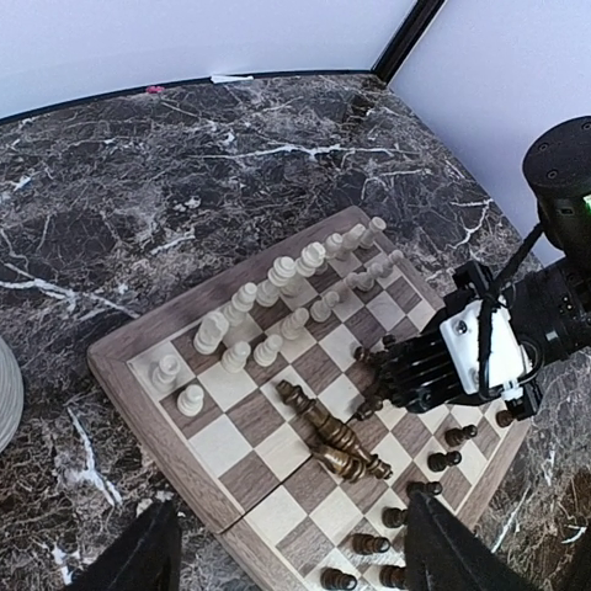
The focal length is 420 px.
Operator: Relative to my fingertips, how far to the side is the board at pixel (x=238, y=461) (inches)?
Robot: 1.2 in left.
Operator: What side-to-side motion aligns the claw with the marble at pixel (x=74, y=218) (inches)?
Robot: 7.0 in left.
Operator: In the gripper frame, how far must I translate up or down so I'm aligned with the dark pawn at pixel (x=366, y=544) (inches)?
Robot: 6.2 in down.
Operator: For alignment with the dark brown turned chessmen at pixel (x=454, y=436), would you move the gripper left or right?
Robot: Right.
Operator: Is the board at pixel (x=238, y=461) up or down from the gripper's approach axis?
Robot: Down.
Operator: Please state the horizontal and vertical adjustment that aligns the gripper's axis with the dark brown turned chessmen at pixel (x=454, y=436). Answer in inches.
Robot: 5.3 in right; 5.6 in down.
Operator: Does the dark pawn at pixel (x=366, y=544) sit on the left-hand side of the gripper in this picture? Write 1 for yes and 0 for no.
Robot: 0
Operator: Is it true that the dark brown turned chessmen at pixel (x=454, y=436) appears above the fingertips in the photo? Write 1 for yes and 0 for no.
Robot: 1.
